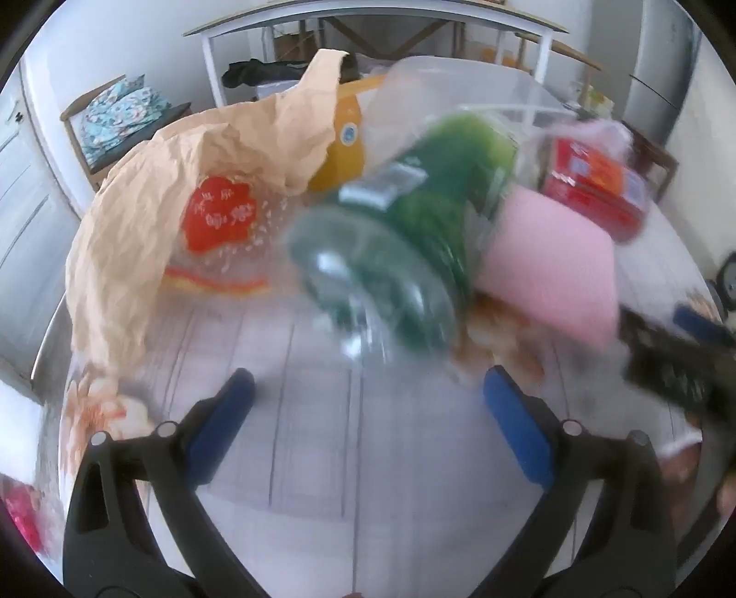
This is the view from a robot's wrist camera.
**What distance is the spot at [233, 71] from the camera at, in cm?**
70.8 cm.

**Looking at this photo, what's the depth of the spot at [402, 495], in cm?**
9.9 cm.

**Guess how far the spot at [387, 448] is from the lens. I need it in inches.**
4.4 in.

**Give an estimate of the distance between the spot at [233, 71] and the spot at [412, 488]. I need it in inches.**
48.0 in.

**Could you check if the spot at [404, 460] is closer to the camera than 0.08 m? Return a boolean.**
False

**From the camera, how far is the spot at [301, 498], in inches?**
3.9 in.

